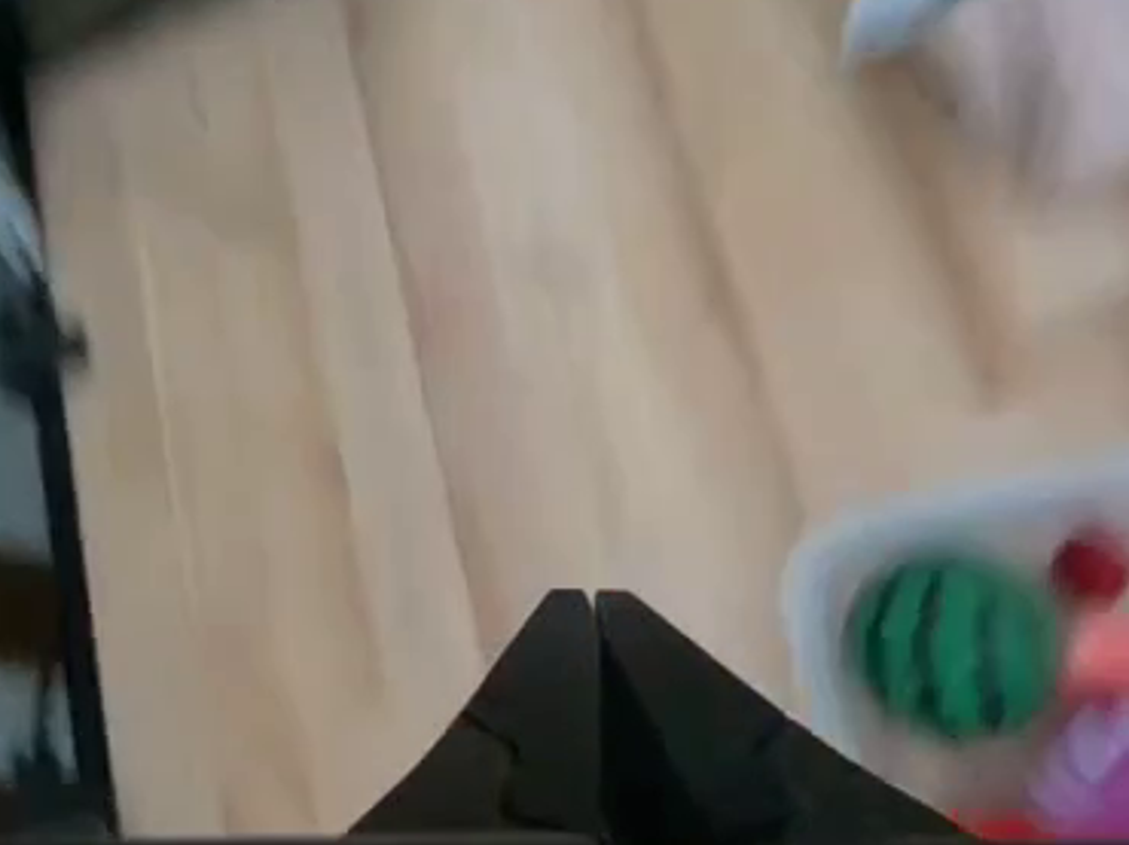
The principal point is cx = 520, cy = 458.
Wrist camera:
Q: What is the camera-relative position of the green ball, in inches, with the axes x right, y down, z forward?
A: (4.9, 2.0, 10.9)
